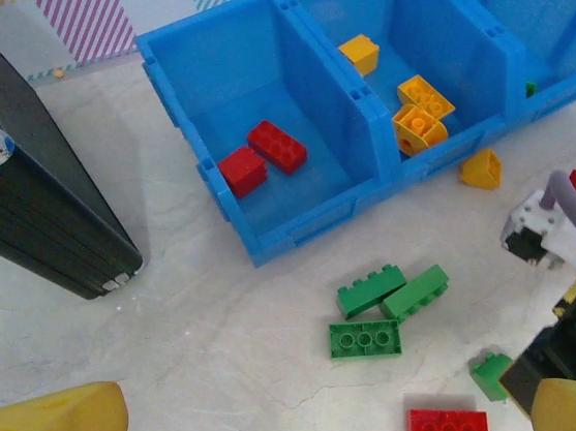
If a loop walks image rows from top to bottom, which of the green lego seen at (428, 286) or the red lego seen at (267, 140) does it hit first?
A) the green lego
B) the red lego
B

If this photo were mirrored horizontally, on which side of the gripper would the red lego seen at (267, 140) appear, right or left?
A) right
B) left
A

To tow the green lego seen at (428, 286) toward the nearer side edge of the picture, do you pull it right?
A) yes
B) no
A

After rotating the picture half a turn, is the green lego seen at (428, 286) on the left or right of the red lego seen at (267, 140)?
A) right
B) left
B

